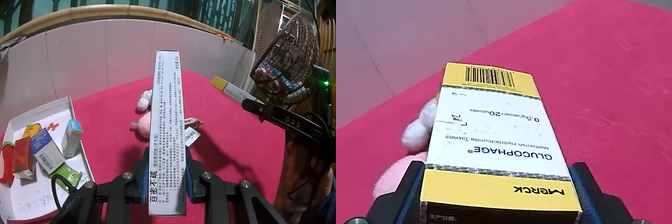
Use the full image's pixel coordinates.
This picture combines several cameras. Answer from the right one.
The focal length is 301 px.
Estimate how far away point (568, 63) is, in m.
0.41
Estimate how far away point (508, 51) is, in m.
0.50
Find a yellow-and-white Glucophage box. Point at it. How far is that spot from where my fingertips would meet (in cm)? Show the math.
Where the fingertips would meet: at (498, 172), depth ~ 12.9 cm
Yellow-and-white Glucophage box: at (496, 148), depth ~ 11.7 cm
Ahead = object depth - fingertip depth = 11.7 - 12.9 = -1.2 cm
Right of the fingertips ~ -0.1 cm
Down from the fingertips ~ -1.3 cm
Straight-line distance = sqrt(ahead**2 + right**2 + down**2) = sqrt((-1.2)**2 + (-0.1)**2 + (-1.3)**2) = 1.8 cm
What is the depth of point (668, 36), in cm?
36.9
